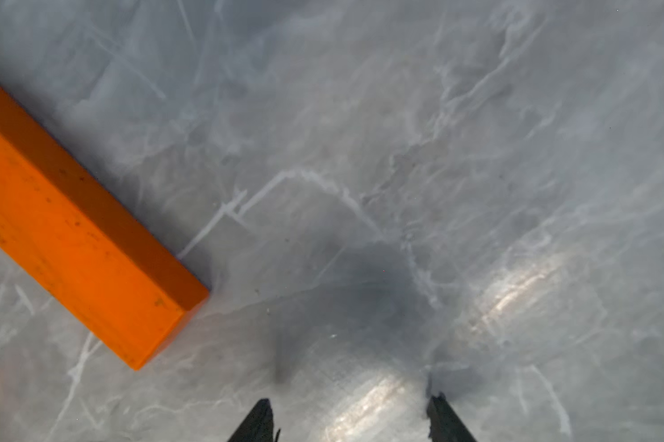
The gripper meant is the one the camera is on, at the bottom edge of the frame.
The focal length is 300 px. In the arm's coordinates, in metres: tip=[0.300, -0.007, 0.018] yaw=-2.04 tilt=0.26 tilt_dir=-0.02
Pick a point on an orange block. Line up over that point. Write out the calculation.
Orange block: pixel (11, 179)
Where the gripper would land: (357, 395)
Gap right in the image ≈ -0.096 m
Gap up in the image ≈ 0.068 m
Image right, in the arm's axes = (cos(yaw), sin(yaw)) = (cos(-2.04), sin(-2.04)) = (-0.452, -0.892)
Image up, in the arm's axes = (-sin(yaw), cos(yaw)) = (0.892, -0.452)
Move = gap right * image right + gap up * image up = -0.096 * (-0.452, -0.892) + 0.068 * (0.892, -0.452) = (0.104, 0.055) m
New position = tip + move = (0.300, -0.007) + (0.104, 0.055) = (0.404, 0.048) m
Distance to move = sqrt(0.104^2 + 0.055^2) = 0.118 m
Lined up before moving (within 0.02 m)? 0.118 >= 0.02, so no
